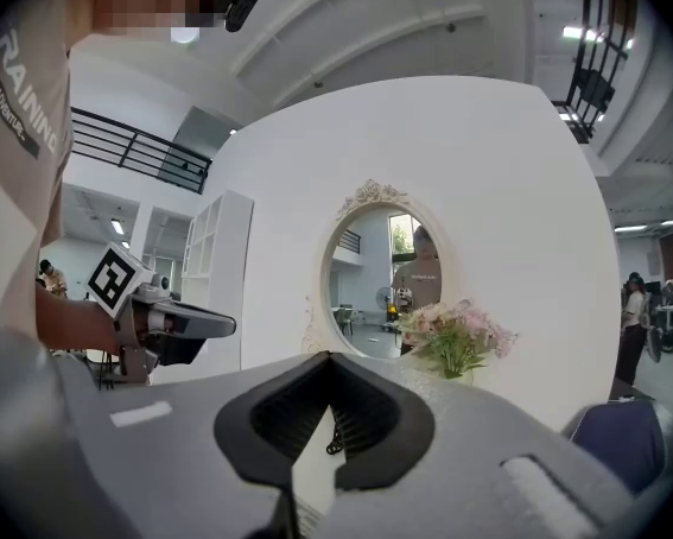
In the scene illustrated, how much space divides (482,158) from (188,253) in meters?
2.215

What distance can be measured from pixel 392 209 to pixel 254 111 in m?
4.896

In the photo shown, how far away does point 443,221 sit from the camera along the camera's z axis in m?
0.508

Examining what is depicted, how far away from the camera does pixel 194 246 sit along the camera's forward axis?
4.512 ft

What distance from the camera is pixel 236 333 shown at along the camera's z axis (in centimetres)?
111.5

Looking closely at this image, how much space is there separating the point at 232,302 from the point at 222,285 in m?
0.133

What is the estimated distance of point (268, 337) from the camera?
930 mm

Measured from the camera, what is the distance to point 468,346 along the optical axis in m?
0.342

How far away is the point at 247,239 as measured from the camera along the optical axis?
48.56 inches

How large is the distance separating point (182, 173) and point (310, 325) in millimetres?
3813

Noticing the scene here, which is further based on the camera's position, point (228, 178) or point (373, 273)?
point (228, 178)

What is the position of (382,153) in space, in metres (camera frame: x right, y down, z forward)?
(0.194, -0.479, 0.658)

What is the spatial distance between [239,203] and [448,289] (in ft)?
4.525

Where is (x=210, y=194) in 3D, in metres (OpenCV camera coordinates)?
(-1.824, -1.099, 2.168)

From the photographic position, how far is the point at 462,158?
0.490 meters

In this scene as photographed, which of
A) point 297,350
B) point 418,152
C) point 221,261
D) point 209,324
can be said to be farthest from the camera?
point 221,261

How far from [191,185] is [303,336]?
11.853 feet

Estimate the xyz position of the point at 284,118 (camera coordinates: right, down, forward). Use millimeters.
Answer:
(-452, -1337, 1268)

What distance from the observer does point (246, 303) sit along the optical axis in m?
1.131

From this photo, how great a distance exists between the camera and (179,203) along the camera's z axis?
2260mm

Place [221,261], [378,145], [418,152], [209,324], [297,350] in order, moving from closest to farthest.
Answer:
[209,324], [418,152], [378,145], [297,350], [221,261]

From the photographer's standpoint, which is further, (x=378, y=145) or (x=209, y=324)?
(x=378, y=145)

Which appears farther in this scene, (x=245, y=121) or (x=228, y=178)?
(x=245, y=121)
